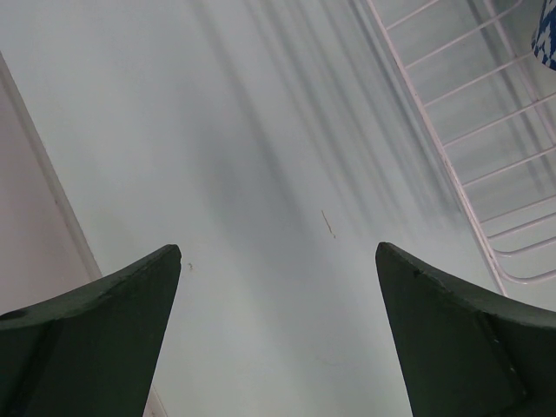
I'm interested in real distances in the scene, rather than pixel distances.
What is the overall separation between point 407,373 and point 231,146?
216 mm

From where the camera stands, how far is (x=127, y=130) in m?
0.311

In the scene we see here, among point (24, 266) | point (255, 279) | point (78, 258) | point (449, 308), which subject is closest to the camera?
point (449, 308)

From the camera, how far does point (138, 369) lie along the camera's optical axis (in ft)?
0.348

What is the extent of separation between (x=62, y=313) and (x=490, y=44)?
10.37 inches

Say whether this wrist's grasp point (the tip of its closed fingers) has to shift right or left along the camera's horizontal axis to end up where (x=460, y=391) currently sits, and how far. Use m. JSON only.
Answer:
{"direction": "right", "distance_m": 0.045}

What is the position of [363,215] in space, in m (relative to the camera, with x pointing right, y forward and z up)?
(0.062, 0.257, -0.003)

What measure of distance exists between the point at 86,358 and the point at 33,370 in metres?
0.017

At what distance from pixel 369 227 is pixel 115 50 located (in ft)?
0.883

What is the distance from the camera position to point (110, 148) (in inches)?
12.61

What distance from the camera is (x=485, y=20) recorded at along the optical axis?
0.213m

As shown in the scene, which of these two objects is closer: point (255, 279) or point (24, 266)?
point (255, 279)

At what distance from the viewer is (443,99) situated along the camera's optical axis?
228mm

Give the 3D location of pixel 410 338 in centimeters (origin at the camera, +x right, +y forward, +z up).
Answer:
(4.3, 11.2, -4.2)

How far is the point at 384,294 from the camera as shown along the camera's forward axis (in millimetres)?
139

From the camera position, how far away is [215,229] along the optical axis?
0.977 feet

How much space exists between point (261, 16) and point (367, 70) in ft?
0.301

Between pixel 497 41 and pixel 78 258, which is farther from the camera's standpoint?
pixel 78 258

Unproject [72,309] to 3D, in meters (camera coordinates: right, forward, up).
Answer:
(-0.048, 0.078, -0.023)

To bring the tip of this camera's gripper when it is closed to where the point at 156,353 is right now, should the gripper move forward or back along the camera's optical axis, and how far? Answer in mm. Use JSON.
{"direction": "back", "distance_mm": 27}

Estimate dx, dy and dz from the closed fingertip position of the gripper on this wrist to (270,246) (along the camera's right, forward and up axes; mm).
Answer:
(-7, 135, -11)

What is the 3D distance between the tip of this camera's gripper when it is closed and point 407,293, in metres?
0.058

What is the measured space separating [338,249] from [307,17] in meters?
0.175

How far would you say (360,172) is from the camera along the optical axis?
25.2 centimetres

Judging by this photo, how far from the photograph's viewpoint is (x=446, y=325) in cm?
8.7

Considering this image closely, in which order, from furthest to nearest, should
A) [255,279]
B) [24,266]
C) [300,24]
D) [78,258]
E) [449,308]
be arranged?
[78,258], [24,266], [255,279], [300,24], [449,308]
